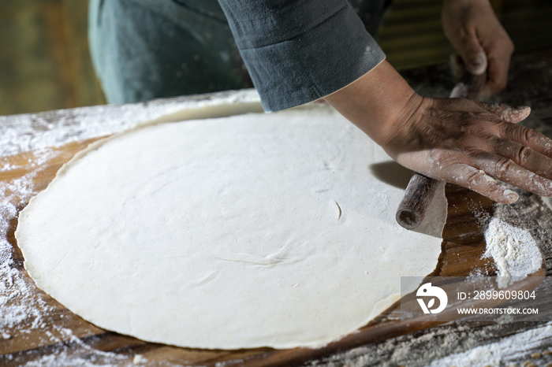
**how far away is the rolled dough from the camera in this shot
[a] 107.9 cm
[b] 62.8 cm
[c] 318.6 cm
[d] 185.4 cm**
b

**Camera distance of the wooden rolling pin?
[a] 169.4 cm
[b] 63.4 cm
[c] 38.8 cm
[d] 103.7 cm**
b

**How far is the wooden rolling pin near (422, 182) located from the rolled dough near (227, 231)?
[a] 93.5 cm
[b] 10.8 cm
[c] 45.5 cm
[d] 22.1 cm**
d

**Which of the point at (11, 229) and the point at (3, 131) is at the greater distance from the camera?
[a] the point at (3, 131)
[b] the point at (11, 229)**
a

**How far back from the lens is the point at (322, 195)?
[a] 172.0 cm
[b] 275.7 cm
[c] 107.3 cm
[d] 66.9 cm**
d

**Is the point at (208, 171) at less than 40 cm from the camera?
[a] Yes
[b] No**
b

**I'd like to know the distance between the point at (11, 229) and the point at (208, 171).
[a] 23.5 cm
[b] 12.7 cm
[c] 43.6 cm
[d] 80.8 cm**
a

